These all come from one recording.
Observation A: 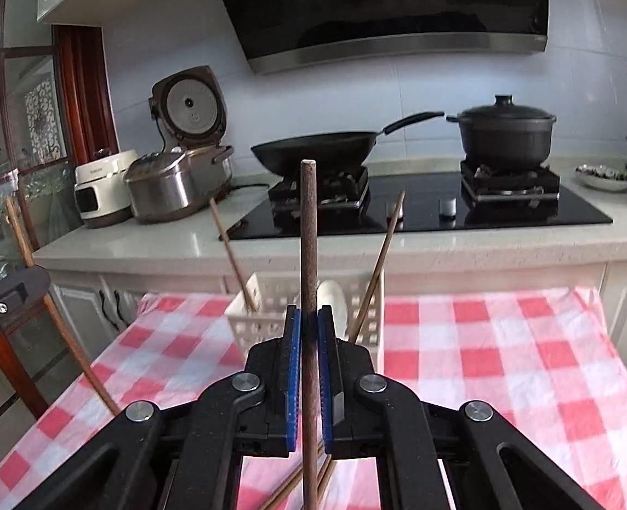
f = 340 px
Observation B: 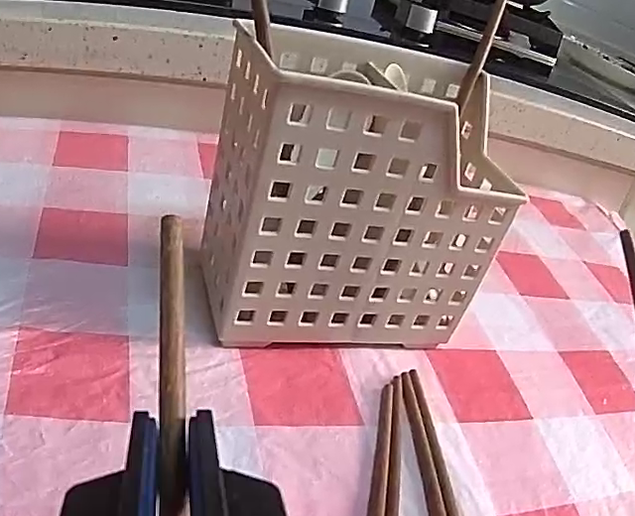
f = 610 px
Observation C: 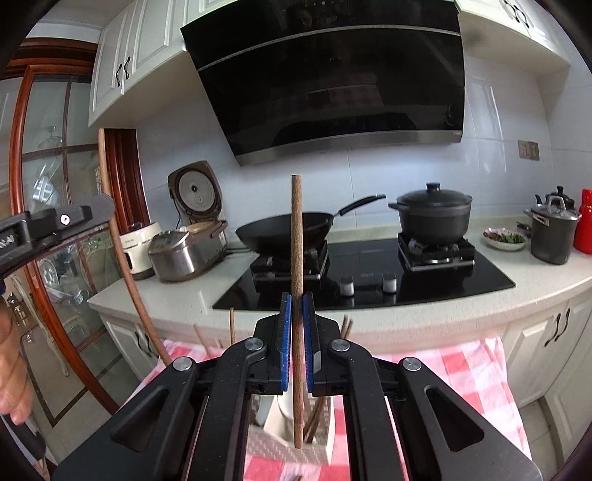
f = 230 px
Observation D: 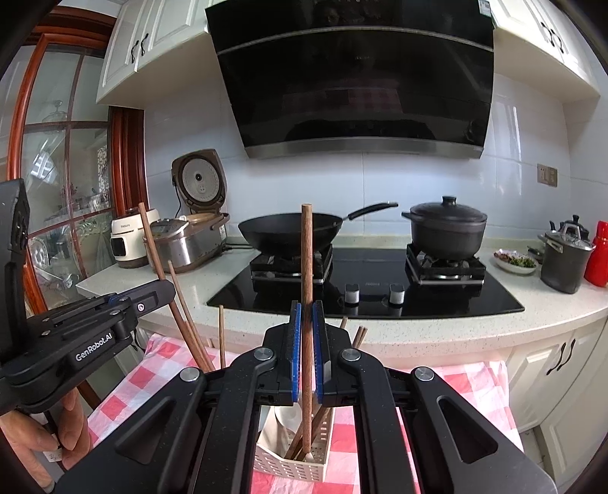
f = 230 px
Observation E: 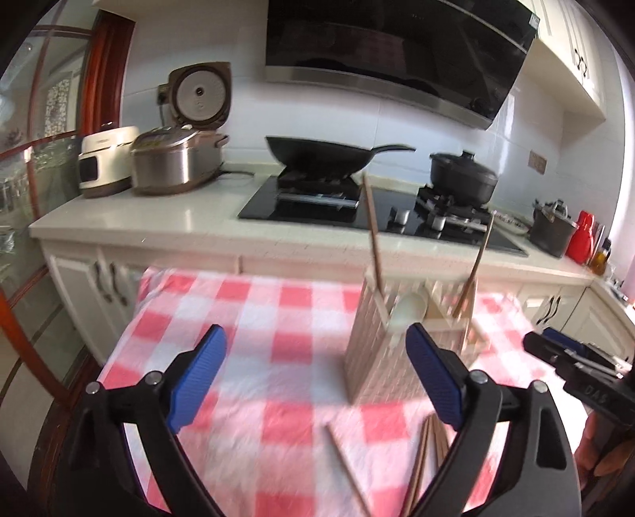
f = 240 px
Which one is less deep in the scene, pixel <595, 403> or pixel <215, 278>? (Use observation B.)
Pixel <215, 278>.

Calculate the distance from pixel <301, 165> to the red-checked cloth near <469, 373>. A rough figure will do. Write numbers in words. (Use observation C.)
Ninety centimetres.

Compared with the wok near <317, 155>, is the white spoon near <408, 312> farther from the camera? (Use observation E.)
No.

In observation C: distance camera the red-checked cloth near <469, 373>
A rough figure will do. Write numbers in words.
Thirty centimetres.

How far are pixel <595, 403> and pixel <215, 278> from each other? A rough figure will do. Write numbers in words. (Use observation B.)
Twenty-five centimetres.

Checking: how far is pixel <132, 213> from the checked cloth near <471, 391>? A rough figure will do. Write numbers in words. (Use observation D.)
One hundred twenty-five centimetres.

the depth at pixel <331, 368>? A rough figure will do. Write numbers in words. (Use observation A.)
Nine centimetres.

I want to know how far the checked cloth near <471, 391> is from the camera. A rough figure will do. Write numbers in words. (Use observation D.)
Thirty-one centimetres.

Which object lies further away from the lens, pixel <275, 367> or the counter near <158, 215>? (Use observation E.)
The counter near <158, 215>.

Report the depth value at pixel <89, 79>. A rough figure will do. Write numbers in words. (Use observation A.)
One hundred seven centimetres.

